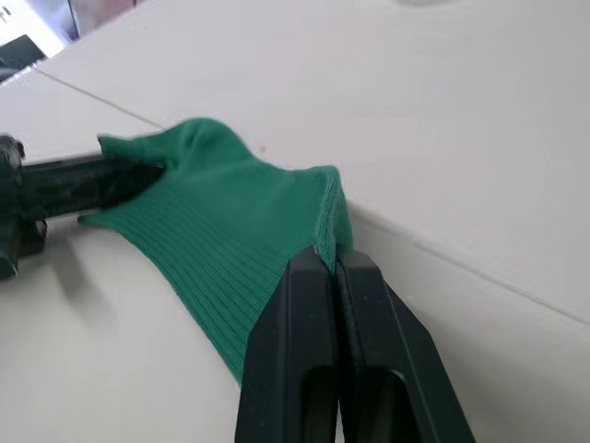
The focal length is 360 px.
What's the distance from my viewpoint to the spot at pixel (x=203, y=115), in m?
0.244 meters
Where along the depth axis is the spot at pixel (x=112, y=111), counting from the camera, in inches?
11.6 inches
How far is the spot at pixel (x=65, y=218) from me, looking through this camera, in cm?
21.1 centimeters
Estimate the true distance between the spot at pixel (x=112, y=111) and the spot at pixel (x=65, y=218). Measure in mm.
122 millimeters
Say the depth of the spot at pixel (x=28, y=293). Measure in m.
0.178 meters
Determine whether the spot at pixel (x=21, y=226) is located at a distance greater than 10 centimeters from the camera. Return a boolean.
true
